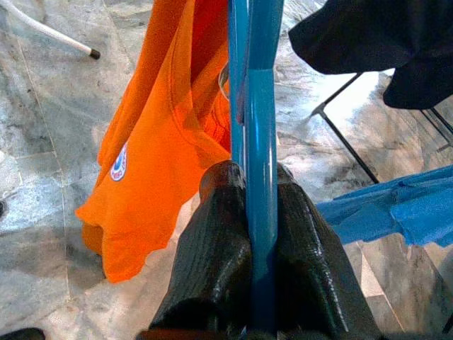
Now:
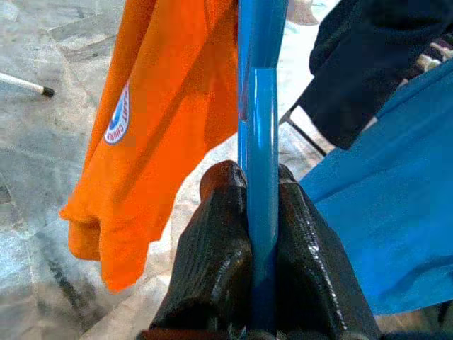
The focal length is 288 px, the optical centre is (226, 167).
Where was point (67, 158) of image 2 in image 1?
[105, 119]
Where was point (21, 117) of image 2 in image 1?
[68, 75]
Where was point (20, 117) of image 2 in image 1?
[67, 75]
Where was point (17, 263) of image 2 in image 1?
[53, 207]
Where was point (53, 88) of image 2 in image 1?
[100, 51]
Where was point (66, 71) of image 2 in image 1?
[113, 36]
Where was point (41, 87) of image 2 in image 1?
[89, 49]
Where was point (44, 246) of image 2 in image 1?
[77, 197]
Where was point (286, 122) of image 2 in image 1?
[318, 115]
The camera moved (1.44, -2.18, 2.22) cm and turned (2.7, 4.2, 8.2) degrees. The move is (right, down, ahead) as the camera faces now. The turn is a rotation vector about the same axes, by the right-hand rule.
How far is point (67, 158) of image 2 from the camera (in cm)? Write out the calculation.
Match in image 1: (105, 119)
Lens distortion: small
Corrected for the turn = (105, 119) rotated by (-2.7, -4.2, -8.2) degrees = (75, 151)
Disparity in x = 75 - 67 = 8 px, too small to triangulate
Depth by eye ~ 82.9 cm
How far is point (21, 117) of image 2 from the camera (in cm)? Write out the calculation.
Match in image 1: (68, 75)
Lens distortion: small
Corrected for the turn = (68, 75) rotated by (-2.7, -4.2, -8.2) degrees = (30, 111)
Disparity in x = 30 - 21 = 9 px, too small to triangulate
Depth by eye ~ 84.7 cm
